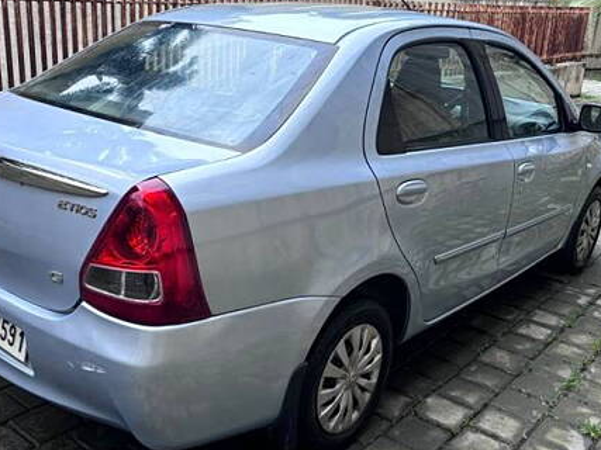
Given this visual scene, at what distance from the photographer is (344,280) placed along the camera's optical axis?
2.51m

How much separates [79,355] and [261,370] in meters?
0.56

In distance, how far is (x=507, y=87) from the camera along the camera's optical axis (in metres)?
3.77

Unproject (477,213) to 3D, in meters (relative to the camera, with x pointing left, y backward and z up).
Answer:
(-0.80, -3.26, 0.05)

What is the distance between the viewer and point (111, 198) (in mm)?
2031

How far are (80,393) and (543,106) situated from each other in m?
3.11

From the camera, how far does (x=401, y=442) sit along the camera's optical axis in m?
2.94

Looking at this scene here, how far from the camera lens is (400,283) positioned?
2905 millimetres

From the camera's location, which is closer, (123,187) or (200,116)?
(123,187)

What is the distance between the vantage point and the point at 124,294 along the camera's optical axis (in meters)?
2.05

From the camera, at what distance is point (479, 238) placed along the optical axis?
334cm

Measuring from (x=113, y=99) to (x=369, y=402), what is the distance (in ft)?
5.18

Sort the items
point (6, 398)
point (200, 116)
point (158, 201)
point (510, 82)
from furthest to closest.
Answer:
point (510, 82) > point (6, 398) > point (200, 116) > point (158, 201)

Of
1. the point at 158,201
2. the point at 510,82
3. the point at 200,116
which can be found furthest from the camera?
the point at 510,82

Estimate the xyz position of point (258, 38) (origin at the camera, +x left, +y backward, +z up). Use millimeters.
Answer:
(174, -2921, 767)

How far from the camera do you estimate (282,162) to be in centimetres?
233

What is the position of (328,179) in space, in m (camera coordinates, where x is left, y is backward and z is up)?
(-0.10, -2.45, 0.16)

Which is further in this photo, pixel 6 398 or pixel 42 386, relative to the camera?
pixel 6 398

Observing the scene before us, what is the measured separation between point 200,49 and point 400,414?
1.78m

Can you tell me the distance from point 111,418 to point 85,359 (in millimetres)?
217

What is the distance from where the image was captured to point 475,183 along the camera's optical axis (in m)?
3.18

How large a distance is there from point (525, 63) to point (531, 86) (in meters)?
0.17

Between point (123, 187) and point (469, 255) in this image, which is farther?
point (469, 255)
